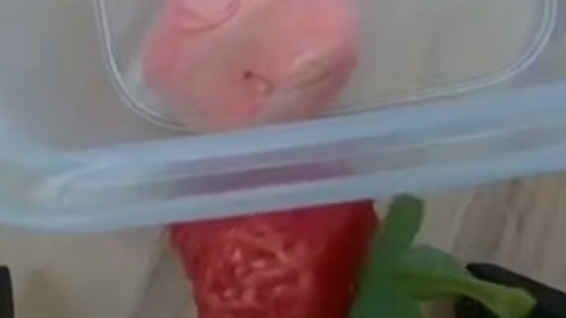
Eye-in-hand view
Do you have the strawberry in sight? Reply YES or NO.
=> YES
